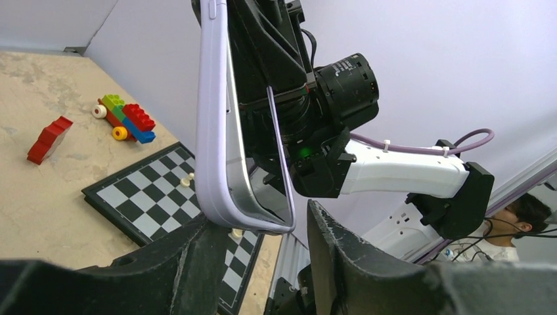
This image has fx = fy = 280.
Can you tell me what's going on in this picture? A black two-fingered gripper is in front of a pale, rounded loop-shaped object, with a white and black robot arm behind it, a table holding a checkered board and colourful toy bricks, and a person in the background.
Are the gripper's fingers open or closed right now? At least partly open
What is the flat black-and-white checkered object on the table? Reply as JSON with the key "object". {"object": "chessboard"}
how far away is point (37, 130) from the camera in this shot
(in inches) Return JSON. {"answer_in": 18.1}
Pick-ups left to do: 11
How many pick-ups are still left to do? There are 11 pick-ups left to do.
